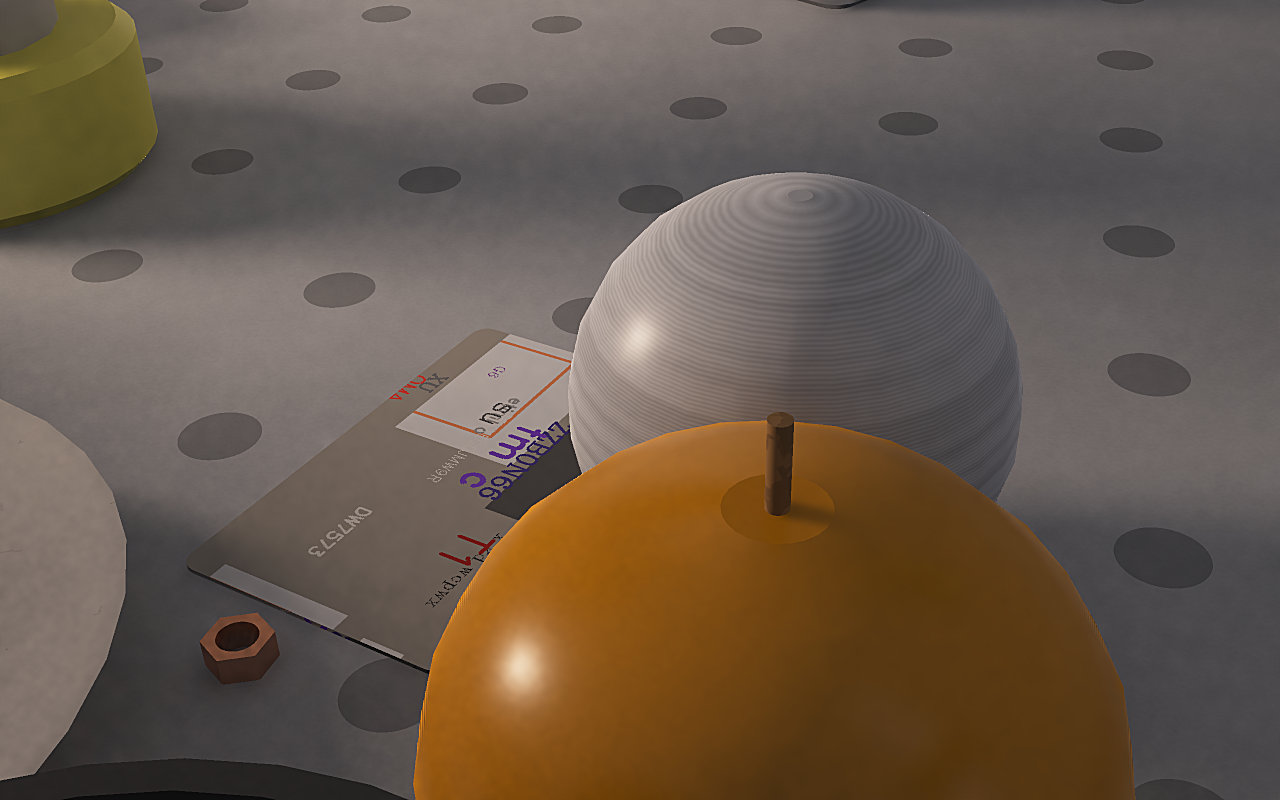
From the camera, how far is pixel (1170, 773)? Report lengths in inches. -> Approx. 8.0 inches
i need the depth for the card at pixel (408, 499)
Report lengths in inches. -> Approx. 10.1 inches
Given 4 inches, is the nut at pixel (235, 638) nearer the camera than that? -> No
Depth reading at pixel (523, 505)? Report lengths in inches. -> Approx. 10.0 inches
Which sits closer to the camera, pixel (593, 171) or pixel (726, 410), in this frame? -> Pixel (726, 410)
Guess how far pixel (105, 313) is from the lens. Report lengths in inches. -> Approx. 12.4 inches
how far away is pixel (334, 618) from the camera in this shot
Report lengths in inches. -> Approx. 9.1 inches
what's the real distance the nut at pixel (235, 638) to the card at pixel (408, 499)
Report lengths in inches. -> Approx. 1.6 inches
